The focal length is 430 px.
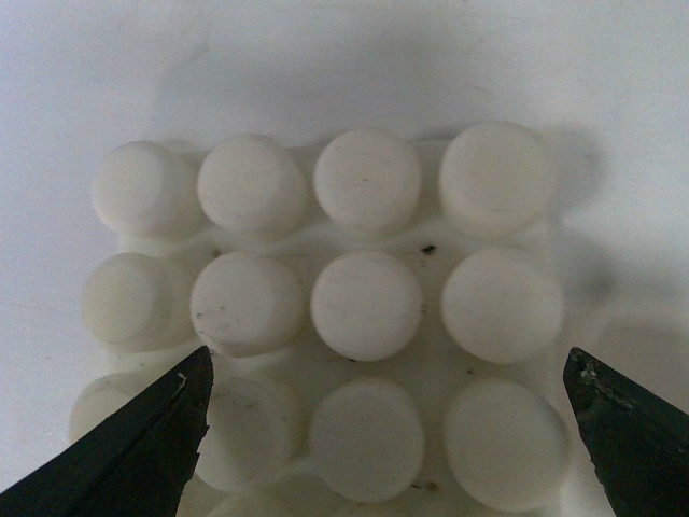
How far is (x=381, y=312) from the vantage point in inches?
3.76

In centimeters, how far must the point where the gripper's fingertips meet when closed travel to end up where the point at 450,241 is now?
3.5

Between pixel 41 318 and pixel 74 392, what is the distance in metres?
0.029

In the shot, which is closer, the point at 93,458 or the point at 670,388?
the point at 93,458

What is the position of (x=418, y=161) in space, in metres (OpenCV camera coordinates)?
(0.018, -0.025, 0.104)

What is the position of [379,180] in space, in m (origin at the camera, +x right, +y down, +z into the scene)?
(0.008, -0.020, 0.101)

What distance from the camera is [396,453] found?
0.092m

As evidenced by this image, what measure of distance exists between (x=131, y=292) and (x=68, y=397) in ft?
0.194

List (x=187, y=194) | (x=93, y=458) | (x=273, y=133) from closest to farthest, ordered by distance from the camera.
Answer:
(x=93, y=458) → (x=187, y=194) → (x=273, y=133)

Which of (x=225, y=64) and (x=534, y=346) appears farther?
(x=225, y=64)

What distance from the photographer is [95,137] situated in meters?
0.151

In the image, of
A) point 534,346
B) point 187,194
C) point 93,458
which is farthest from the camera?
point 187,194

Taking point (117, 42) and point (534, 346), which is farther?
point (117, 42)

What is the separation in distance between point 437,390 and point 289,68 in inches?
4.35

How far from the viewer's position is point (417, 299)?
9.7cm

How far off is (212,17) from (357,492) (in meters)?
0.156

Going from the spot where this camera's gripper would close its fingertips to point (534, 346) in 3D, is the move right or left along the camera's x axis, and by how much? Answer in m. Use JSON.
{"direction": "right", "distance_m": 0.033}

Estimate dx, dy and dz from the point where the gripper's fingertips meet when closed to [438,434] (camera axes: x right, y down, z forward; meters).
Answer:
(0.014, 0.018, 0.001)

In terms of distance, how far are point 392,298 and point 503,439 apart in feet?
0.123

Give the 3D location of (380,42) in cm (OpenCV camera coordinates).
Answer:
(1.1, -7.1, 13.7)

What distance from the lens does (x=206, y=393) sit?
9.5 centimetres

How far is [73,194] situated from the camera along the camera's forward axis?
0.150m

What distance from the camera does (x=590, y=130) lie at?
0.396 feet

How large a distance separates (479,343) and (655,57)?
0.100 m

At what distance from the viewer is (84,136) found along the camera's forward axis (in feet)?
0.500

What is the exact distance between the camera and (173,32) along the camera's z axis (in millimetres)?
152

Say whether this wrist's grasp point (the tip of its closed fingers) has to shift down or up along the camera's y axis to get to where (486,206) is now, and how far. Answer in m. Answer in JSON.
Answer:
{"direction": "up", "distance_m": 0.036}
